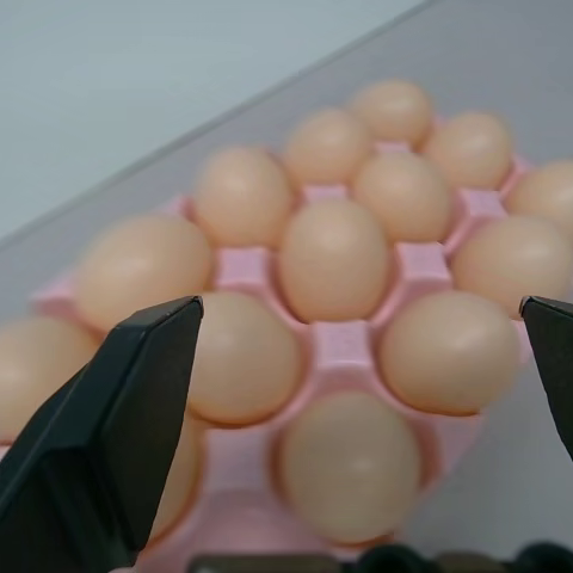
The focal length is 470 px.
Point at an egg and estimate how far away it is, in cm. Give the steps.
Position in the image: (347, 454)
Endpoints: (300, 416), (403, 519)
Size in the image = sqrt((403 - 300)^2 + (519 - 416)^2) = 146 px
True size ≈ 3.7 cm
Depth = focal length * true size / size in the image = 470 * 3.7 / 146 = 11.9 cm
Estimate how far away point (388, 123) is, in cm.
21.5
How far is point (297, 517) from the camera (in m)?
0.123
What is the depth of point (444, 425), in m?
0.137
